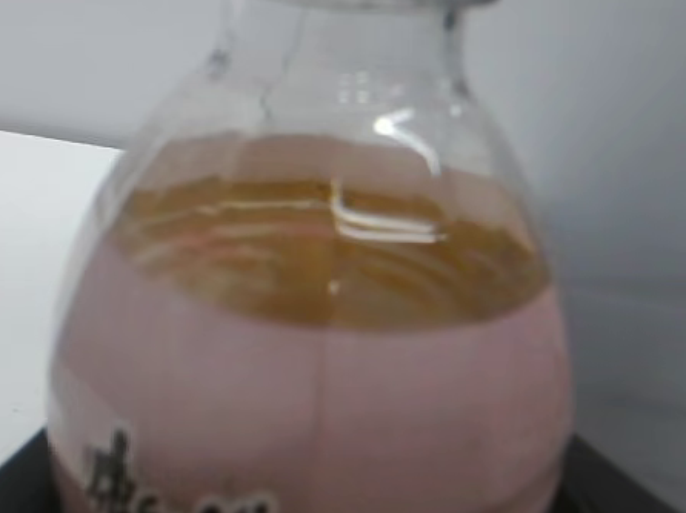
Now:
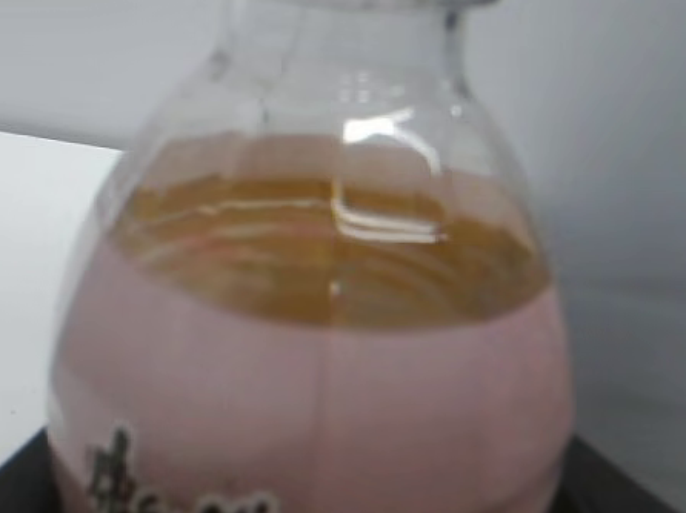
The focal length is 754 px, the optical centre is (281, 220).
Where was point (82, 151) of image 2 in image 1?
[83, 151]
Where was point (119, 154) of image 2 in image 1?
[119, 153]
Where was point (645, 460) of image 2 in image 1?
[645, 460]
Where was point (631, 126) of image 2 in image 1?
[631, 127]
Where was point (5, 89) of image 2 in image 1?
[6, 89]
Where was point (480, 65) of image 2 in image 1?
[481, 65]
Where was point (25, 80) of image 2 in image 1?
[26, 80]
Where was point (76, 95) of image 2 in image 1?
[77, 95]
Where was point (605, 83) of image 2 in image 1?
[605, 84]
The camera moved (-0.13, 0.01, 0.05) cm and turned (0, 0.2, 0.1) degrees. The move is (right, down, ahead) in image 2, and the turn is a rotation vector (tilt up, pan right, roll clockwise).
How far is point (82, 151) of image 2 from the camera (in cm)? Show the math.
Same point in image 1: (83, 151)
Lens distortion: small
Corrected for the turn = (83, 151) rotated by (0, -0.2, -0.1) degrees = (80, 151)
Parallax in x = 80 - 82 = -2 px, too small to triangulate
Estimated depth: about 58.9 cm
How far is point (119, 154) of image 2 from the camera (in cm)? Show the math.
Same point in image 1: (119, 153)
Lens distortion: small
Corrected for the turn = (119, 153) rotated by (0, -0.2, -0.1) degrees = (116, 153)
Parallax in x = 116 - 119 = -3 px, too small to triangulate
Estimated depth: about 59.6 cm
